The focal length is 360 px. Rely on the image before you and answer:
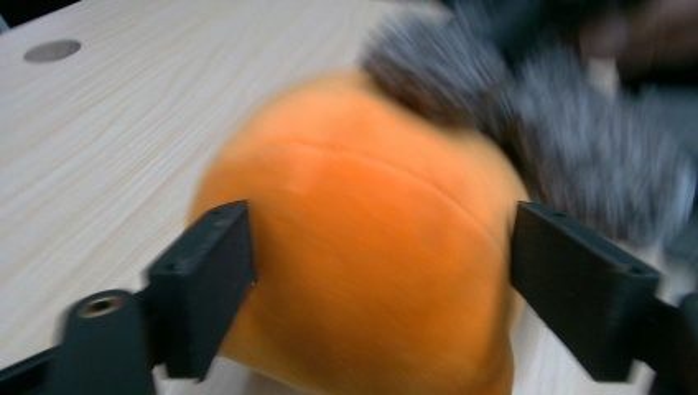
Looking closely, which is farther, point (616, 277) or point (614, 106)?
point (614, 106)

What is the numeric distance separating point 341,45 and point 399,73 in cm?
27.7

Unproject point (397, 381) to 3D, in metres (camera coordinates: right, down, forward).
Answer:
(0.012, 0.044, 0.085)

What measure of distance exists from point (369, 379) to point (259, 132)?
0.07 m

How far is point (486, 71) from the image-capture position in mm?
106

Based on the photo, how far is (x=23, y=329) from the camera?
0.17 metres

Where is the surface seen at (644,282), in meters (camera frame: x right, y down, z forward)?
(0.050, 0.014, 0.060)

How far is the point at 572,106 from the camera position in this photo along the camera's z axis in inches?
4.66

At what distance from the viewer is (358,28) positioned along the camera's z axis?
0.38 metres

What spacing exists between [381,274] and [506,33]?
0.09 meters

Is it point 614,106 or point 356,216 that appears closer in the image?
point 356,216

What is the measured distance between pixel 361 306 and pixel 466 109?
6.5 centimetres

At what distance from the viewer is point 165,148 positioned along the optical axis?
253 millimetres

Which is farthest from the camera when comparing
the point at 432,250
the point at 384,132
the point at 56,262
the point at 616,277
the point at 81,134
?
the point at 81,134

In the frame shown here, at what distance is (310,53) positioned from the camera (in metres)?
0.34

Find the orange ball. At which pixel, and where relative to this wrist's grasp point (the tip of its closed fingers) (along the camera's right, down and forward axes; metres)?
(371, 239), offset (-0.005, 0.002, -0.032)

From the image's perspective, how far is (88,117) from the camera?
278mm

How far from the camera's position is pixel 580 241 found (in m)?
0.07
